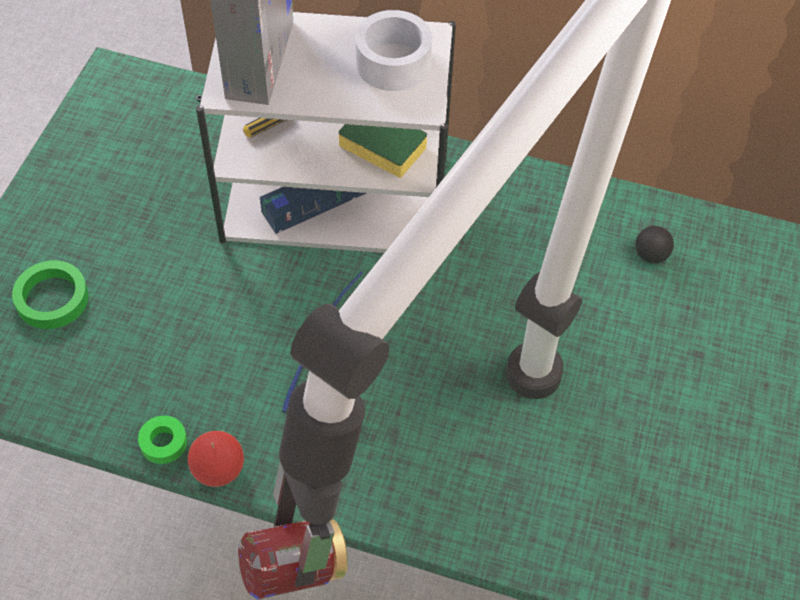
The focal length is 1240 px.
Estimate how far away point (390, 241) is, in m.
1.862
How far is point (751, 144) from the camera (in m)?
2.249
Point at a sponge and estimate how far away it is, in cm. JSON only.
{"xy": [384, 145], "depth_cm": 173.8}
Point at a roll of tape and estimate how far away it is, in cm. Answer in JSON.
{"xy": [43, 274], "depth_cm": 181.6}
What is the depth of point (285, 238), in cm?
186.2
